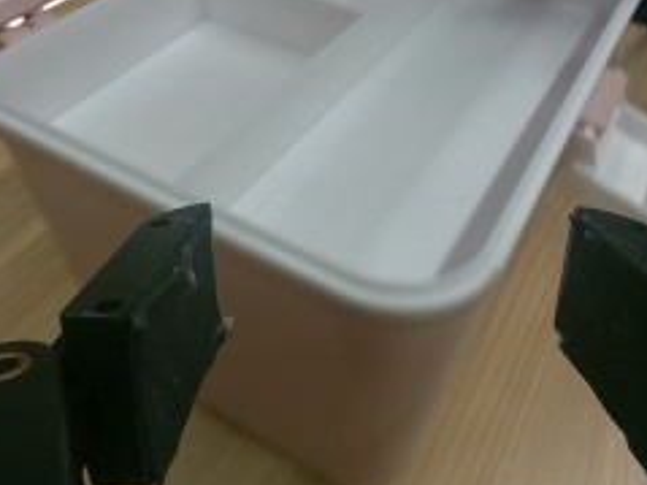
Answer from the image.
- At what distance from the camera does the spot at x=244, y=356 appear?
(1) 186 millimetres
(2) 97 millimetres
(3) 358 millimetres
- (1) 186 millimetres
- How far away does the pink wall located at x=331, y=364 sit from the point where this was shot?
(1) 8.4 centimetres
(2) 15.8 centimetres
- (2) 15.8 centimetres
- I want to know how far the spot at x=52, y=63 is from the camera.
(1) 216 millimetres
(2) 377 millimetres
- (1) 216 millimetres
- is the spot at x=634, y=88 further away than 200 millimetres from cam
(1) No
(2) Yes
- (2) Yes
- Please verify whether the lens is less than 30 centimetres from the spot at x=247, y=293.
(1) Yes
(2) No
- (1) Yes
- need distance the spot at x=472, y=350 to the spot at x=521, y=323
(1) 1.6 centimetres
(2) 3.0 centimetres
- (2) 3.0 centimetres
